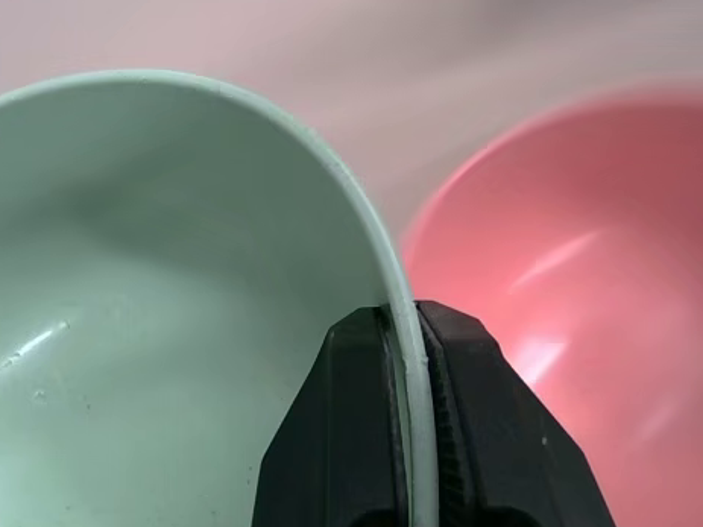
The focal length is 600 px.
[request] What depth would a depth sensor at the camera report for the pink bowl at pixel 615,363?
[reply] 7.7 inches
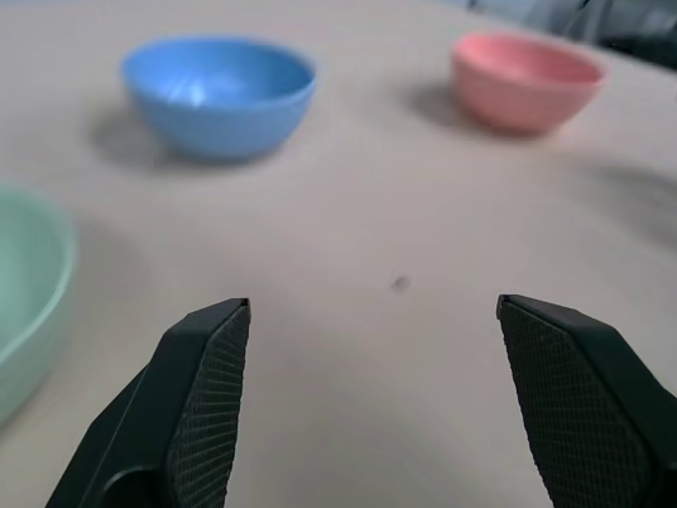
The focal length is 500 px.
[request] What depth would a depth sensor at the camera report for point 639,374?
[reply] 2.6 inches
